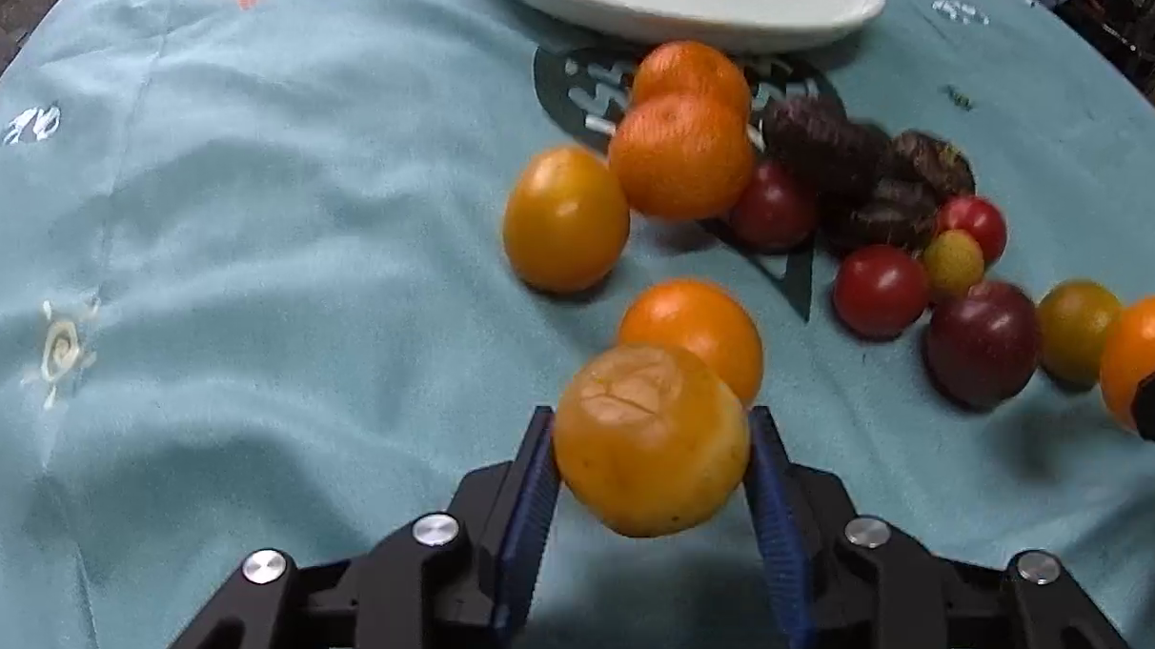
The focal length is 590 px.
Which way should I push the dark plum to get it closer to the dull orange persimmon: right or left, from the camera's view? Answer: left
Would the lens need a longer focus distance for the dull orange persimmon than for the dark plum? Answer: no
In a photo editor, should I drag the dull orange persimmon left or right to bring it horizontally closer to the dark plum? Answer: right
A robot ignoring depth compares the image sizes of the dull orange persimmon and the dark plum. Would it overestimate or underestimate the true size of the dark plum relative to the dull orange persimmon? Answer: underestimate
